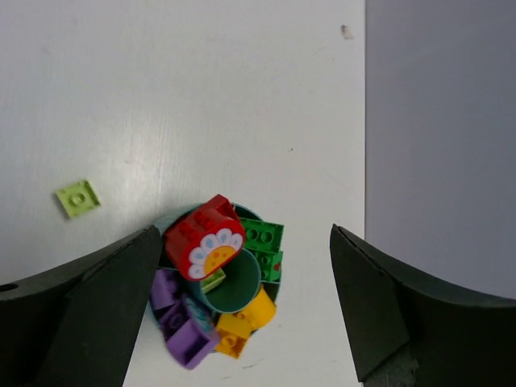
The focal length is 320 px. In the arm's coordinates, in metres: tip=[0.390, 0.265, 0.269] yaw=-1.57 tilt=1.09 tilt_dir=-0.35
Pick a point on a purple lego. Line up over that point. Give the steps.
Purple lego: pixel (190, 334)
Where the gripper would land: (130, 229)
Error right in the image: about 0.027 m
Error up in the image: about -0.087 m
Image right, in the arm's axes = (cos(yaw), sin(yaw)) = (cos(-1.57), sin(-1.57)) = (0.001, -1.000)
Image up, in the arm's axes = (-sin(yaw), cos(yaw)) = (1.000, 0.001)
Move = error right * image right + error up * image up = 0.027 * (0.001, -1.000) + (-0.087) * (1.000, 0.001) = (-0.087, -0.027) m
New position = tip + move = (0.390, 0.265) + (-0.087, -0.027) = (0.303, 0.238) m
Length of the move = sqrt((-0.087)^2 + (-0.027)^2) = 0.091 m
Lined up before the move (within 0.02 m)? 0.091 >= 0.02, so no
